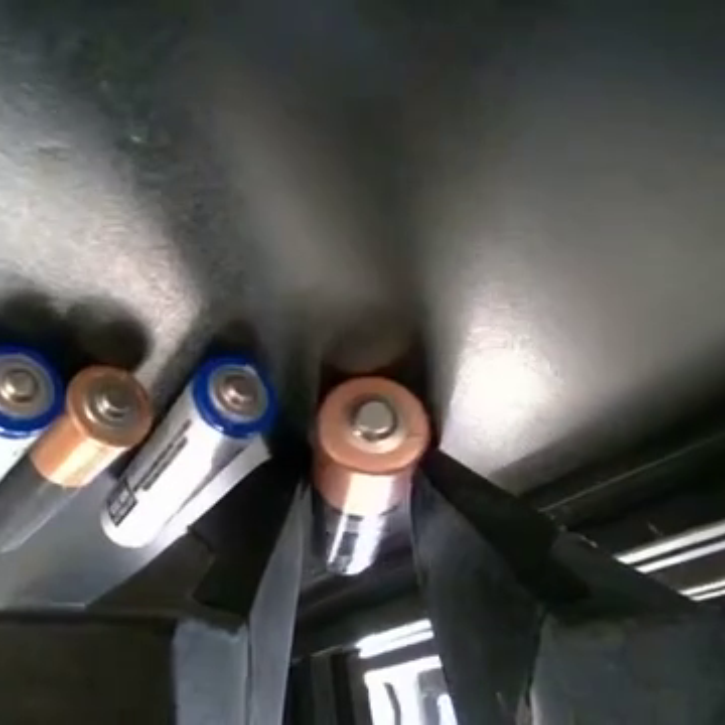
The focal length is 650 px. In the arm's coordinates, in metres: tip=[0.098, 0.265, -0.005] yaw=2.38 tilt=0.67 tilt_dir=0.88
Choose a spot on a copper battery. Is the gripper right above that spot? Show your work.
Copper battery: at (363, 454)
Where the gripper would land: (345, 478)
Offset right in the picture ≈ 0.001 m
Offset up in the picture ≈ 0.023 m
Picture right, in the arm's axes = (cos(yaw), sin(yaw)) = (cos(2.38), sin(2.38)) = (-0.724, 0.690)
Picture up, in the arm's axes = (-sin(yaw), cos(yaw)) = (-0.690, -0.724)
Move = offset right × picture right + offset up × picture up = 0.001 × (-0.724, 0.690) + 0.023 × (-0.690, -0.724) = (-0.017, -0.016) m
Target = tip + move = (0.098, 0.265) + (-0.017, -0.016) = (0.081, 0.249) m
Length of the move = √((-0.017)² + (-0.016)²) = 0.023 m
Lined up (within 0.02 m)? 0.023 ≥ 0.02, so no
